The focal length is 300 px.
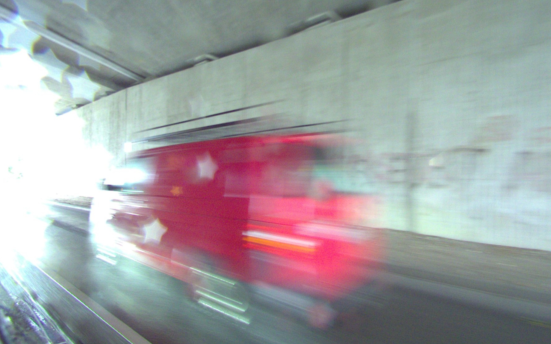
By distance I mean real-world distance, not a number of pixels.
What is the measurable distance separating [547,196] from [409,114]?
9.09 feet

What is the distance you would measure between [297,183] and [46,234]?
26.7 ft

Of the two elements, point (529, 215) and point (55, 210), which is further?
point (55, 210)

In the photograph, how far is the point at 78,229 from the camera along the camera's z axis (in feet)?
27.1

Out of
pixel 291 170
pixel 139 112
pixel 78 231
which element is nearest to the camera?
pixel 291 170

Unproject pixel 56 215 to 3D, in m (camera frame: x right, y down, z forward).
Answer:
(-8.38, 1.63, 11.29)

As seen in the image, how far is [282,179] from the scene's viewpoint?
2.49 m

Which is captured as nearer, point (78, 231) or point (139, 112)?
point (78, 231)

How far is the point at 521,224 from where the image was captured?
5378 mm

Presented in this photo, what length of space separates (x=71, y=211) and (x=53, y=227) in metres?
4.86

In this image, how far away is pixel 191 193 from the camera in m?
3.30

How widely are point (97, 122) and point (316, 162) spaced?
2041 centimetres

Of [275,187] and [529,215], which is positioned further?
[529,215]

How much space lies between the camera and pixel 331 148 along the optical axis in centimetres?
228

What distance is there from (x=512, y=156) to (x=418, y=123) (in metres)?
1.75

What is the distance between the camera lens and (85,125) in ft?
66.3

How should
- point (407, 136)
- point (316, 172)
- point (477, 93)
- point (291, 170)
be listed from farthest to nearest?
1. point (407, 136)
2. point (477, 93)
3. point (291, 170)
4. point (316, 172)

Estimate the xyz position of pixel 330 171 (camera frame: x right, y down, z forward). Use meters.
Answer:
(0.41, -0.01, 2.24)

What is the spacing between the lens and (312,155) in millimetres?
2392

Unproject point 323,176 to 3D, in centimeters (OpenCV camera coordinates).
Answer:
(37, 3, 228)

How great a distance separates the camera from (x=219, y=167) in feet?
10.2

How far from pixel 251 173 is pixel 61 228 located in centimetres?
837

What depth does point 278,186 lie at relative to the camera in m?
2.50
